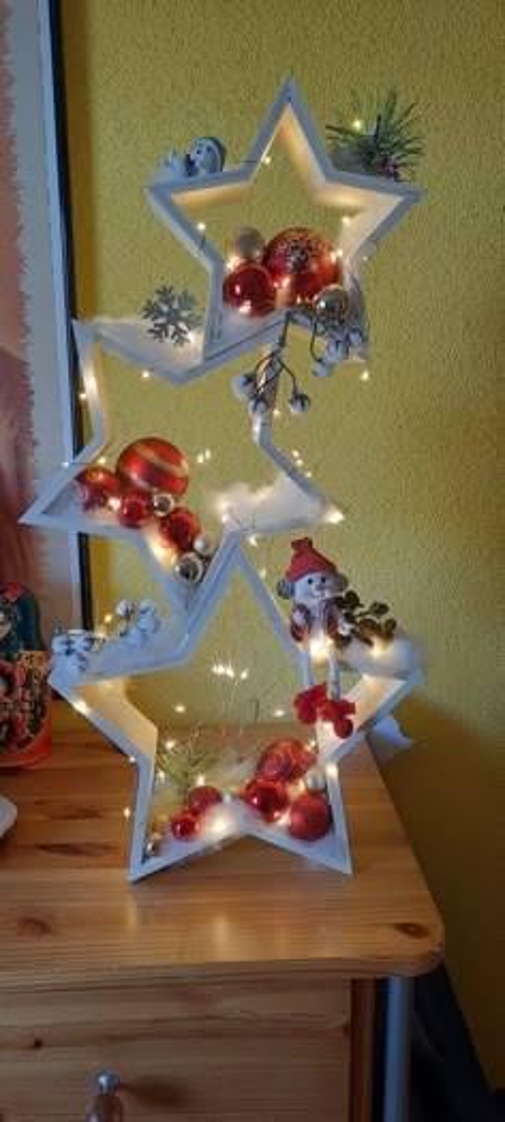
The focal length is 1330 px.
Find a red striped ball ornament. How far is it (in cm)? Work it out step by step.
Position in the image: (152, 467)
Opposite edges: (118, 459), (187, 476)
Span in the image = sqrt((187 - 118)^2 + (476 - 459)^2) = 71 px
Actual span ≈ 6.1 cm
Depth = focal length * actual span / span in the image = 1330 * 6.1 / 71 = 114.3 cm
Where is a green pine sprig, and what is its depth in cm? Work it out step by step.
Position in the image: (379, 135)
Opposite edges: (328, 125), (424, 148)
Span in the image = sqrt((424 - 328)^2 + (148 - 125)^2) = 99 px
Actual span ≈ 8.4 cm
Depth = focal length * actual span / span in the image = 1330 * 8.4 / 99 = 112.8 cm
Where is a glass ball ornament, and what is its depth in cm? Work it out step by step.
Position in the image: (300, 266)
Opposite edges: (300, 228), (300, 302)
Span in the image = 302 - 228 = 74 px
Actual span ≈ 6.3 cm
Depth = focal length * actual span / span in the image = 1330 * 6.3 / 74 = 113.2 cm
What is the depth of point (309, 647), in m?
1.169
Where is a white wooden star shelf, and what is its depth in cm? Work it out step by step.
Position in the image: (242, 510)
Opposite edges: (197, 851), (287, 80)
Span in the image = sqrt((287 - 197)^2 + (851 - 80)^2) = 776 px
Actual span ≈ 67.4 cm
Depth = focal length * actual span / span in the image = 1330 * 67.4 / 776 = 115.5 cm
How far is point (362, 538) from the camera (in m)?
1.408
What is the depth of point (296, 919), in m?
1.107
